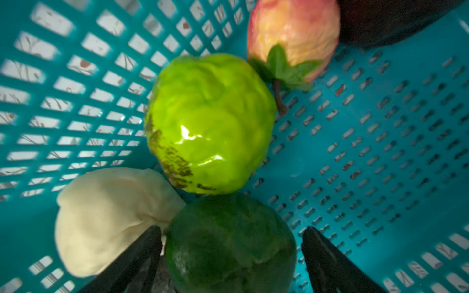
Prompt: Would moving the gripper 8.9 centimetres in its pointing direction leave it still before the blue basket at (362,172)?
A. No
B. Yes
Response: A

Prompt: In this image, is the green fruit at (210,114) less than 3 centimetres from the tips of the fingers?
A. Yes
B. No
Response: B

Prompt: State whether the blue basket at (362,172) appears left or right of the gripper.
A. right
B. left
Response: A

